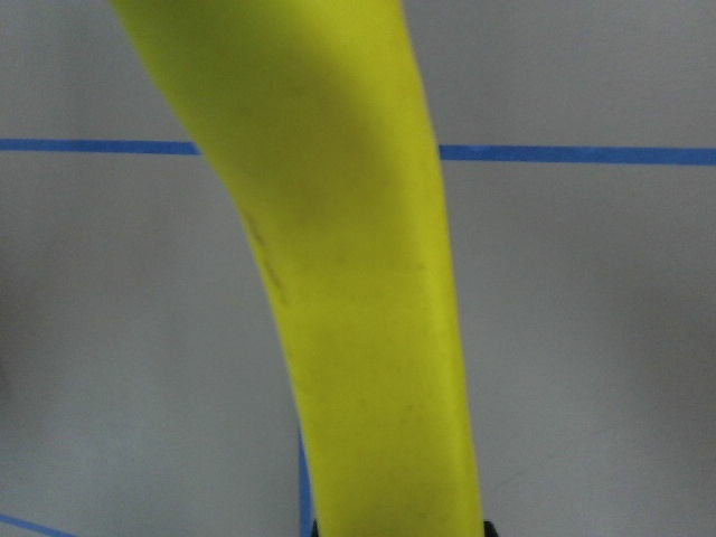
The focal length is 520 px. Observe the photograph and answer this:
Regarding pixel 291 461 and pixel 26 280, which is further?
pixel 26 280

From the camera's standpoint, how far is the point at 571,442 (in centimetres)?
35.4

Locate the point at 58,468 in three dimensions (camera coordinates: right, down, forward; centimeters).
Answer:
(-31.2, 21.0, 53.5)

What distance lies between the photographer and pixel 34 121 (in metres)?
0.442

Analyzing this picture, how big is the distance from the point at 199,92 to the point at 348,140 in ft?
0.099

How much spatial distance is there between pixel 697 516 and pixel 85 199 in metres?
0.520

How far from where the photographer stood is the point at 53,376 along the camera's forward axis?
50.5 cm

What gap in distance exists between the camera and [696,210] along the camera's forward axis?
29.9 cm

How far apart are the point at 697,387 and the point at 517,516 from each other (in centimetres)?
15.5

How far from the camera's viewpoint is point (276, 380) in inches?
16.57

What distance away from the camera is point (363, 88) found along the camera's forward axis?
4.13 inches

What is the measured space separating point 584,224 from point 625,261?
0.034 meters

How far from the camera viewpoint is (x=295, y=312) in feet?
0.387

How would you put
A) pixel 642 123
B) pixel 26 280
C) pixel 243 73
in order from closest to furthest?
pixel 243 73 < pixel 642 123 < pixel 26 280

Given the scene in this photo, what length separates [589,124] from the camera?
307 mm

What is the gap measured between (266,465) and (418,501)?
349 millimetres

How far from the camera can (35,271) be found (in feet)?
1.578

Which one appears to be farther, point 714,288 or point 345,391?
point 714,288

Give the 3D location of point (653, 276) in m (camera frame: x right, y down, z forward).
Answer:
(0.180, 0.006, 0.314)

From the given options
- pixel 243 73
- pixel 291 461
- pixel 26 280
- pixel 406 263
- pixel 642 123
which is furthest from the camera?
pixel 26 280

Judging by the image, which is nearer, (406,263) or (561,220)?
(406,263)

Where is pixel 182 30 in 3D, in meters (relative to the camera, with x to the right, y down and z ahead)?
(-0.032, -0.043, 0.094)

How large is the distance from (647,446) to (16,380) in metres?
0.571
